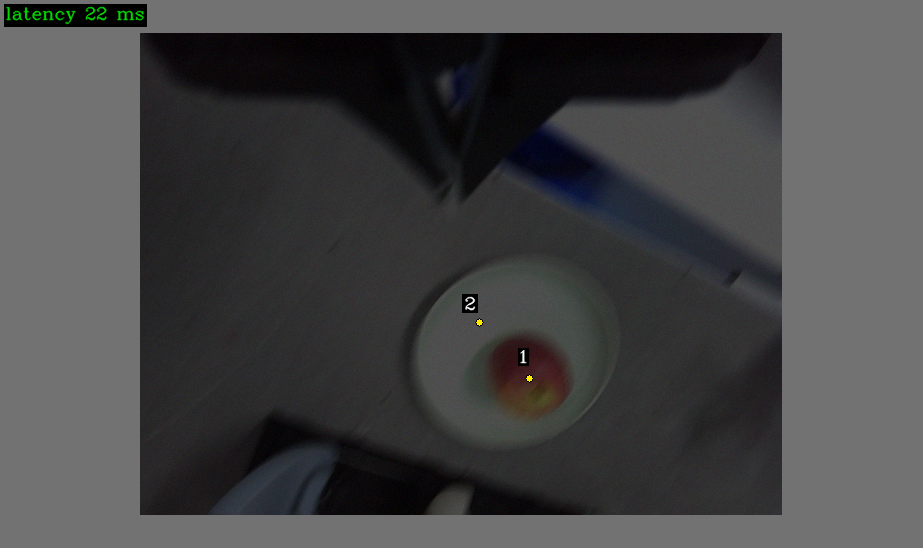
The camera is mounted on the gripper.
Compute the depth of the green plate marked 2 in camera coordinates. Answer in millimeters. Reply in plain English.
The green plate marked 2 lies at roughly 444mm from the camera.
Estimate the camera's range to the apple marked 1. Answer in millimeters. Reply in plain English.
From where the picture was taken, the apple marked 1 is about 395mm away.
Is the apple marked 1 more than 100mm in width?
No.
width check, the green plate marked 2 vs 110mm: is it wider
Yes.
